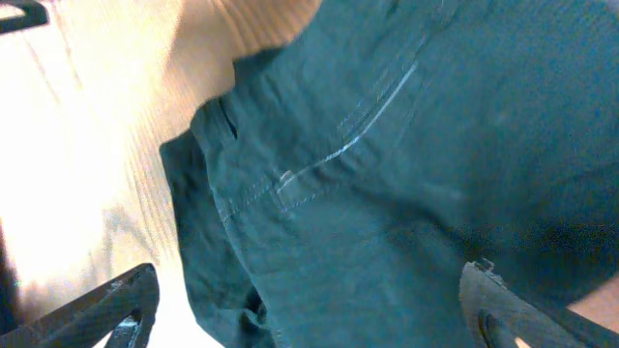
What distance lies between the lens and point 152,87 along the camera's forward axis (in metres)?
0.34

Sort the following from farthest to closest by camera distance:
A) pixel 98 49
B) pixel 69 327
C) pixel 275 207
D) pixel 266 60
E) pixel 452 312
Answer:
pixel 98 49
pixel 266 60
pixel 275 207
pixel 452 312
pixel 69 327

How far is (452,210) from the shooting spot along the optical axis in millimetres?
188

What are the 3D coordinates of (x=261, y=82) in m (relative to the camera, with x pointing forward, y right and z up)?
(0.258, -0.037, 0.074)

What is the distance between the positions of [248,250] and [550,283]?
0.18 meters

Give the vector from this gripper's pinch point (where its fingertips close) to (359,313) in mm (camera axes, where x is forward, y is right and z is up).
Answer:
(87, 31, -47)

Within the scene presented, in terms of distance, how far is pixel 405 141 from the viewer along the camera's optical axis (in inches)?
8.24

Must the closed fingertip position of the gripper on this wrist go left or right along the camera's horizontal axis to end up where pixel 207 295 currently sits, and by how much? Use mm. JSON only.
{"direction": "left", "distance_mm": 73}

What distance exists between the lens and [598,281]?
0.580 ft

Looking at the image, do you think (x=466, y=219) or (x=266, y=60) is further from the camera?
(x=266, y=60)

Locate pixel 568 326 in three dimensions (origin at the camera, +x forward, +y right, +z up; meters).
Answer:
(0.060, 0.050, -0.029)

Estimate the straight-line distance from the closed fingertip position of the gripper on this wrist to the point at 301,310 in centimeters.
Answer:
11.1

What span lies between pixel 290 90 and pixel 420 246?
150 millimetres

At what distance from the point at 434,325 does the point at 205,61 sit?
30.4cm

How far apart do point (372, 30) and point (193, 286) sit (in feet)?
0.76

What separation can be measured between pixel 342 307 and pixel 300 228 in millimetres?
55

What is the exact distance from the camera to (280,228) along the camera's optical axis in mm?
210

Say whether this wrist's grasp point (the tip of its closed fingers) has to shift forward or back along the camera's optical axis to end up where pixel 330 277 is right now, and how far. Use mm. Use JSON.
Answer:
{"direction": "forward", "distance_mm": 96}

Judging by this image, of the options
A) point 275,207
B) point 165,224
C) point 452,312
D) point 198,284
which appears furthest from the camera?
point 165,224

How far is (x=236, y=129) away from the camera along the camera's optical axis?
24.8 centimetres

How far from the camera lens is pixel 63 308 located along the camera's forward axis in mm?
67

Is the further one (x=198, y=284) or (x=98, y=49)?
(x=98, y=49)

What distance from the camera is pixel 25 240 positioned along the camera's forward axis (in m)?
0.37

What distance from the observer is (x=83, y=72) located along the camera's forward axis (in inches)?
15.41

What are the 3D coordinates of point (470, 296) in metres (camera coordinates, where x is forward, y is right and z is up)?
(0.087, 0.046, -0.035)

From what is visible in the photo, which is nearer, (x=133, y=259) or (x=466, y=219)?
(x=466, y=219)

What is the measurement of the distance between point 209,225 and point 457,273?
0.18 meters
